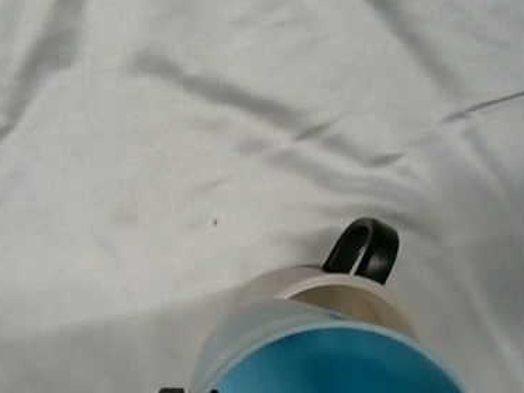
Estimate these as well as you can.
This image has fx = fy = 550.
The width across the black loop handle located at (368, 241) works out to 0.030 meters.
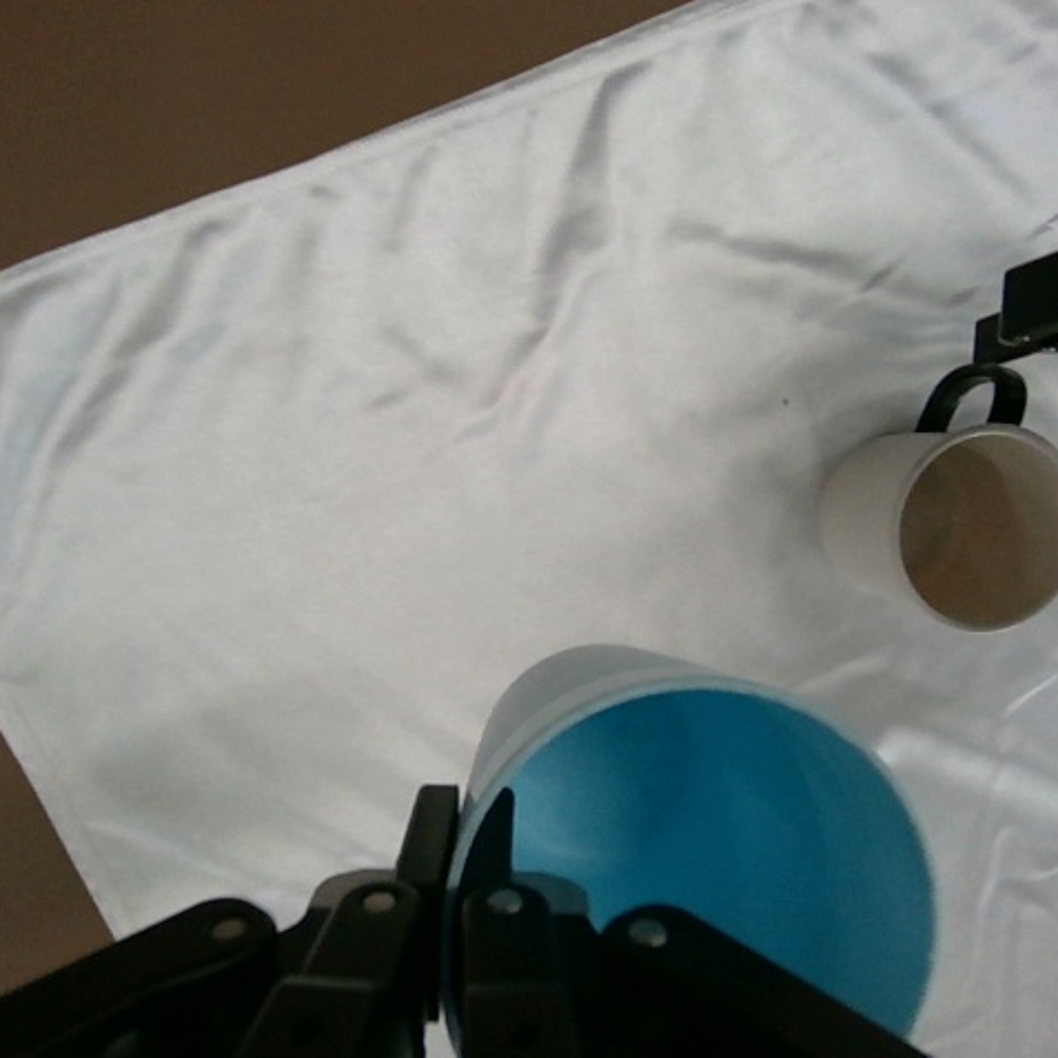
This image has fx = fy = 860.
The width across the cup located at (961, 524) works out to 0.099 meters.
